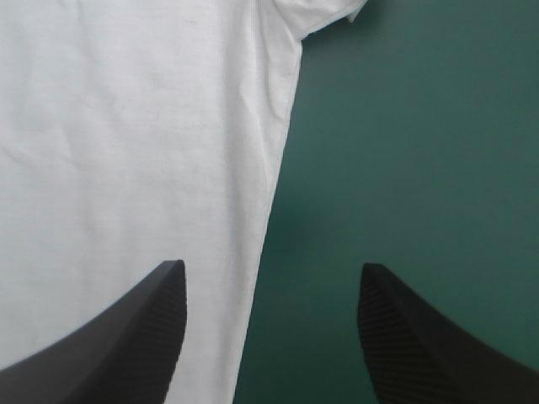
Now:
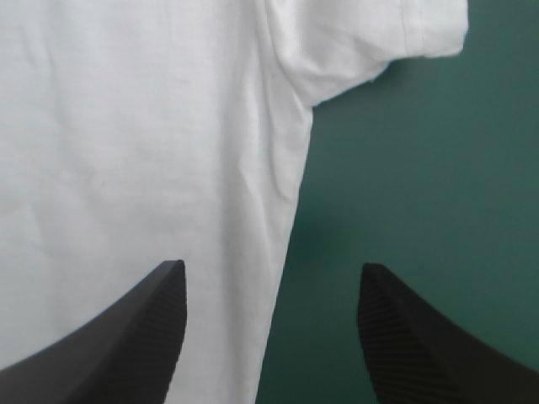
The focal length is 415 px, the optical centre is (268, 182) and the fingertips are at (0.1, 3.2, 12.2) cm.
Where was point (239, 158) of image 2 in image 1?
[239, 83]
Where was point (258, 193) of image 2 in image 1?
[257, 112]
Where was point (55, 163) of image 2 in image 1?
[82, 90]
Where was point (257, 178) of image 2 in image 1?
[255, 101]
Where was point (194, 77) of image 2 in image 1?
[201, 18]
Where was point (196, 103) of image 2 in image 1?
[202, 41]
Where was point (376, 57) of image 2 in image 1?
out of view
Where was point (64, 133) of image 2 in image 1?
[89, 64]
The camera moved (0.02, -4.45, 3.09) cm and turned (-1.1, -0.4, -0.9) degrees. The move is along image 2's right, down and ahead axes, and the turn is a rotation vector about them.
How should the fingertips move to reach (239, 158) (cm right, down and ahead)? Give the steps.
Match in image 1: (239, 83)
Lens distortion: small
With the camera's turn undone = (239, 83) rotated by (1.1, 0.4, 0.9) degrees = (243, 74)
Disparity in y = 74 - 158 = -84 px
Pixels from centre = 74 - 182 = -108 px
Depth = (focal length * move down - pixels from centre * move ahead) / disparity = (415 * (-4.45) - (-108) * 3.09) / (-84) = (-1846.75 - (-333.72)) / (-84) = -1513.03 / (-84) = 18.0 cm
Right of the camera = (x - centre x) * depth / focal length = (239 - 268) * 18.0 / 415 = -1.3 cm
Down from the camera = (y - centre y) * depth / focal length = (158 - 182) * 18.0 / 415 = -1.0 cm
From the fingertips = (right, down, depth) - fingertips = (-1.3, -1.0, 18.0) - (0.1, 3.2, 12.2) = (-1.4, -4.2, 5.8) cm
Between the fingers? no
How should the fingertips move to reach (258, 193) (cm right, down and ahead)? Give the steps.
Match in image 1: (257, 112)
Lens distortion: small
With the camera's turn undone = (257, 112) rotated by (1.1, 0.4, 0.9) degrees = (261, 104)
Disparity in y = 104 - 193 = -89 px
Pixels from centre = 104 - 182 = -78 px
Depth = (focal length * move down - pixels from centre * move ahead) / disparity = (415 * (-4.45) - (-78) * 3.09) / (-89) = (-1846.75 - (-241.02)) / (-89) = -1605.73 / (-89) = 18.0 cm
Right of the camera = (x - centre x) * depth / focal length = (258 - 268) * 18.0 / 415 = -0.4 cm
Down from the camera = (y - centre y) * depth / focal length = (193 - 182) * 18.0 / 415 = 0.5 cm
From the fingertips = (right, down, depth) - fingertips = (-0.4, 0.5, 18.0) - (0.1, 3.2, 12.2) = (-0.5, -2.7, 5.8) cm
Between the fingers? no
